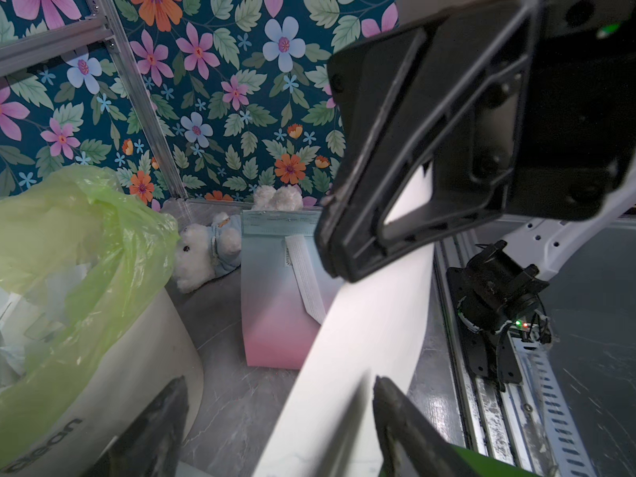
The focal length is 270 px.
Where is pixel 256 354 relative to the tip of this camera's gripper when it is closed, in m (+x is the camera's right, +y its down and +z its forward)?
(-0.084, 0.114, 0.300)

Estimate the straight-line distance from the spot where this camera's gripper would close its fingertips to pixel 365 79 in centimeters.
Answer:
10.7

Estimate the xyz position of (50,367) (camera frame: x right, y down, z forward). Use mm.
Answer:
(-174, 79, 151)

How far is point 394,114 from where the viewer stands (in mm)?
86

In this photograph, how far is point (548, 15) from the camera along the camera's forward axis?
0.09 m

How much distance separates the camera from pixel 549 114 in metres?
0.10

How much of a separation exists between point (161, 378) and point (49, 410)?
5.04 inches

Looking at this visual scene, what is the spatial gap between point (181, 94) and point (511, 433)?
0.86 m

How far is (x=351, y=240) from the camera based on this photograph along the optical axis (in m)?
0.07

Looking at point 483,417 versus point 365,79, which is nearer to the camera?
point 365,79

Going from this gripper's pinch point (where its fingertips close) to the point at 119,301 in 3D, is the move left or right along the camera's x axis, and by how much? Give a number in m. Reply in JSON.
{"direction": "left", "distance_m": 0.146}

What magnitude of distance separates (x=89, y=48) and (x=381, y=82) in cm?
72.1

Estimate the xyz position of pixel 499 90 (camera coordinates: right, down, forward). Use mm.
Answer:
(56, -44, 93)

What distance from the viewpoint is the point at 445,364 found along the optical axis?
0.46 m

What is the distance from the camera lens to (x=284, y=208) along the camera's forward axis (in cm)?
54.0

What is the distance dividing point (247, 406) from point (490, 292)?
39.4cm

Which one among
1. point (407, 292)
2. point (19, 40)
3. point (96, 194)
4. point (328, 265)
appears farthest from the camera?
point (19, 40)

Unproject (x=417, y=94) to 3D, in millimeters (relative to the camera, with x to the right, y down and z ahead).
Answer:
(29, -40, 83)

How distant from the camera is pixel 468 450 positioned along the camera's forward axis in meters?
0.07

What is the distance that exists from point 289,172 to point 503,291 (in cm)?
54.1

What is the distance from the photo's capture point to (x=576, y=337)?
0.49 meters

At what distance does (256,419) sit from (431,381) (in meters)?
0.28

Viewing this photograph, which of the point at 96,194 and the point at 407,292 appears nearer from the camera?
the point at 407,292

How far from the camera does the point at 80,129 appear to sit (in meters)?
0.50

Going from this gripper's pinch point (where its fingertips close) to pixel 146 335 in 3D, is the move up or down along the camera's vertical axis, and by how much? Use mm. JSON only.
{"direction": "down", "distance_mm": 41}

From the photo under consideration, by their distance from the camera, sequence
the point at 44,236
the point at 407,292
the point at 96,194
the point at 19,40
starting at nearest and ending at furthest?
the point at 407,292
the point at 96,194
the point at 44,236
the point at 19,40

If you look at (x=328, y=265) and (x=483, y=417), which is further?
(x=483, y=417)
